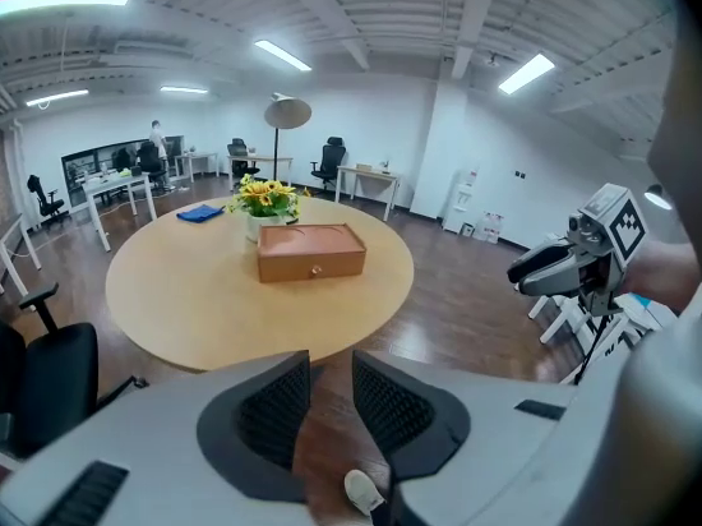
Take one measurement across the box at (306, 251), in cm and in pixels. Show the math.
Physical span ≈ 23.0 cm
Edge pixels: (256, 254), (365, 249)
Span in the image = √((365 - 256)² + (254 - 249)²) = 109 px
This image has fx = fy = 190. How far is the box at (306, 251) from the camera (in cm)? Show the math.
Distance from the camera = focal length · physical span / span in the image = 190 · 23.0 / 109 = 40.1 cm
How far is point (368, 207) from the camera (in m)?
3.490
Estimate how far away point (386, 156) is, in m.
3.347
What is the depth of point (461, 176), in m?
2.897
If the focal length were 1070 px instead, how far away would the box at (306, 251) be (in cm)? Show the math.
Distance from the camera = focal length · physical span / span in the image = 1070 · 23.0 / 109 = 225.8 cm
